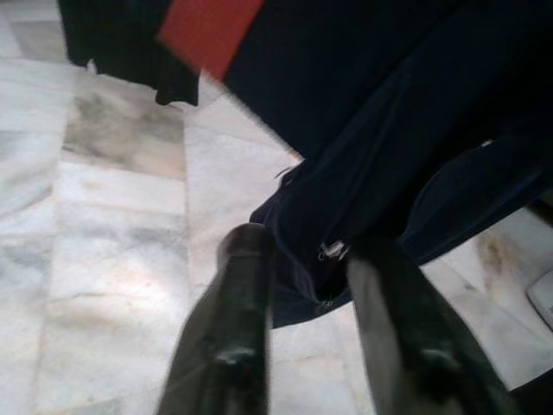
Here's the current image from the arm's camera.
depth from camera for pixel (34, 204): Approx. 0.783 m.
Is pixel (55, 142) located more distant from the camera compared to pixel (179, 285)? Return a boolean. True
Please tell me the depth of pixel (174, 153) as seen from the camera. Approx. 0.972 m.
